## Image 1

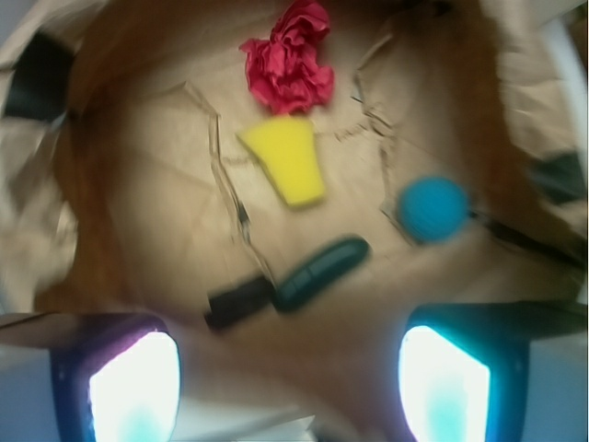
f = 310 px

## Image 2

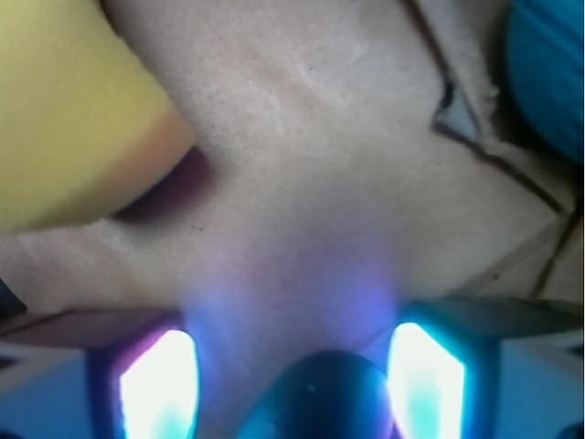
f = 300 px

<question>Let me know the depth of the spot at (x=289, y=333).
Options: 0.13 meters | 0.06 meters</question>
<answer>0.06 meters</answer>
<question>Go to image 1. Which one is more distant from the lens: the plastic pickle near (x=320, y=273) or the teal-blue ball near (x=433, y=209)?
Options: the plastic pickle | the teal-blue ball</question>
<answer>the plastic pickle</answer>
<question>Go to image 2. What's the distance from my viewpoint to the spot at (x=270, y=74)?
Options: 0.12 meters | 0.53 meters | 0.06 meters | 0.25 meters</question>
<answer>0.06 meters</answer>
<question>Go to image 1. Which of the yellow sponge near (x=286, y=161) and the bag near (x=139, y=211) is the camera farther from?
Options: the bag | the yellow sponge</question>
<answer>the bag</answer>
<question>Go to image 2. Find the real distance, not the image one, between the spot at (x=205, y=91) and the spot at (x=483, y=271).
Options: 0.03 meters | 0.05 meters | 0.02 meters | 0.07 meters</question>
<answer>0.07 meters</answer>
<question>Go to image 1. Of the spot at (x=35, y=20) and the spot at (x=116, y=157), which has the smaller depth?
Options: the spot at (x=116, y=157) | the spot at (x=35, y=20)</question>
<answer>the spot at (x=35, y=20)</answer>
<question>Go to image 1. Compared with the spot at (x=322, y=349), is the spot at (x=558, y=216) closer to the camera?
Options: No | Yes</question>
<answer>Yes</answer>
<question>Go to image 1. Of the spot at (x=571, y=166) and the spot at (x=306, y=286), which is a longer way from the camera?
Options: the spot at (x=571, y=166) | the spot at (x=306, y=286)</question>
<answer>the spot at (x=306, y=286)</answer>
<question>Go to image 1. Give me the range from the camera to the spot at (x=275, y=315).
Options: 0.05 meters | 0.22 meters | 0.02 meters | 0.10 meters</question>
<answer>0.22 meters</answer>
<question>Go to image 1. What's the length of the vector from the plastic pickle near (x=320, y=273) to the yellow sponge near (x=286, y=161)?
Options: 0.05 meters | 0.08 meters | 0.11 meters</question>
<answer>0.08 meters</answer>
